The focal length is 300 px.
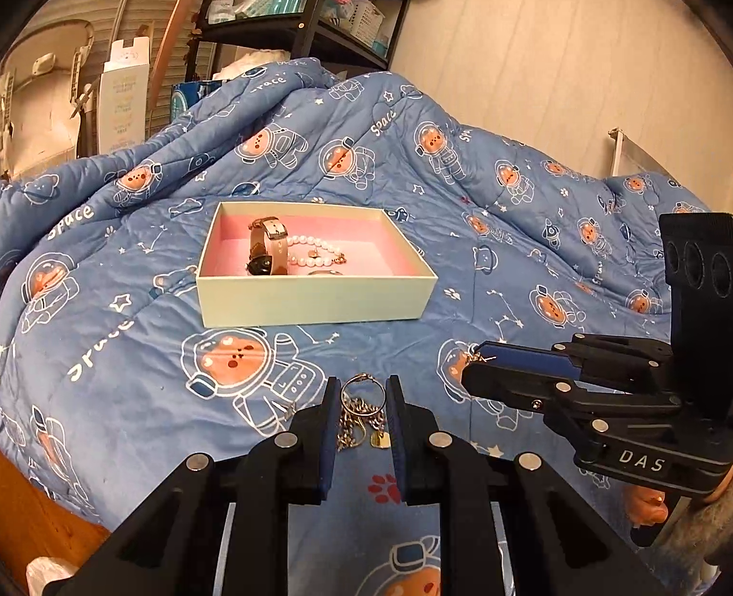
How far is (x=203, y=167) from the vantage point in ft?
1.257

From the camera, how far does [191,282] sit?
244 mm

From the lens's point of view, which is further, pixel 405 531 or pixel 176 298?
pixel 176 298

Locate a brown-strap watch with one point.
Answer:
(269, 244)

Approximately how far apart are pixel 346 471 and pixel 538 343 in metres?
0.273

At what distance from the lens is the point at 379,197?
19.66 inches

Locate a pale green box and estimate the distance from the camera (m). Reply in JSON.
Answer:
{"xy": [317, 301], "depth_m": 0.229}

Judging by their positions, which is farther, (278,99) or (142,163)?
(278,99)

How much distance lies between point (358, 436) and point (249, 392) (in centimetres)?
7.6

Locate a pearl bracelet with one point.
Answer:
(313, 253)

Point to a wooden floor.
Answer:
(25, 518)

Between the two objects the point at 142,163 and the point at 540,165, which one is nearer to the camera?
the point at 142,163

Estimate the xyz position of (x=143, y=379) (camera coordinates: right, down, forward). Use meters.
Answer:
(-0.150, 0.053, 0.150)

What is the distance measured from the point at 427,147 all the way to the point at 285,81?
12.10 inches

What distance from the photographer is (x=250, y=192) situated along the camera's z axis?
1.389ft

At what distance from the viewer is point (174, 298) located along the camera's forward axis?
8.67 inches

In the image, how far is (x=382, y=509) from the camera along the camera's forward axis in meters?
0.132

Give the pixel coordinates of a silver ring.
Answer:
[360,378]

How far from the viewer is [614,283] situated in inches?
19.57

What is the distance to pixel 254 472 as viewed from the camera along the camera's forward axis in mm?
63

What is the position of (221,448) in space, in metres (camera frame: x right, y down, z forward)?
(-0.083, 0.085, 0.137)

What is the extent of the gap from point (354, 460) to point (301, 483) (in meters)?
0.105
